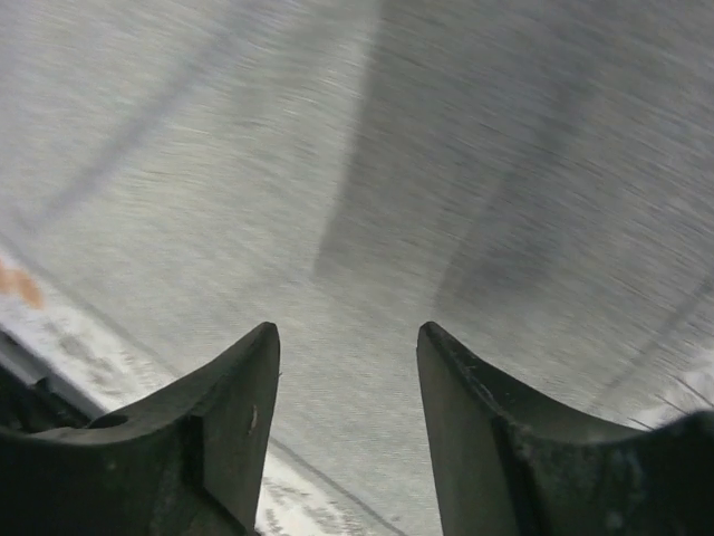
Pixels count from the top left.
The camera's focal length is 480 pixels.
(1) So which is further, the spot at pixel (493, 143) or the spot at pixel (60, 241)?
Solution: the spot at pixel (60, 241)
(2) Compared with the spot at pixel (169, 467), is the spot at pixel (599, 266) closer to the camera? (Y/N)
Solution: N
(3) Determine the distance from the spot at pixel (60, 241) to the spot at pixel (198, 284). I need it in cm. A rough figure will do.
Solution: about 10 cm
